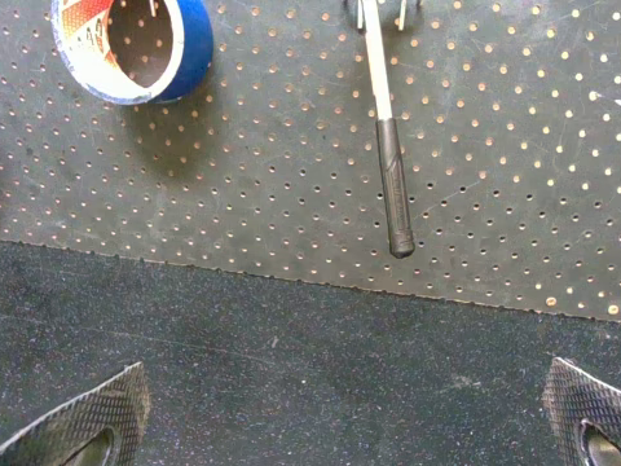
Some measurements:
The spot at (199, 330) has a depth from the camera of 34.0 cm.
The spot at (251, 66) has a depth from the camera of 32.7 cm.
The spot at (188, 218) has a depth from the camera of 39.5 cm.
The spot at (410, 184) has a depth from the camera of 33.3 cm.
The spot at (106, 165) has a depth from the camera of 39.2 cm.
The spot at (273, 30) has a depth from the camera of 31.2 cm.
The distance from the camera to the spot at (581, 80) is 27.4 cm.
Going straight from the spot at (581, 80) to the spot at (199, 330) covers 33.3 cm.
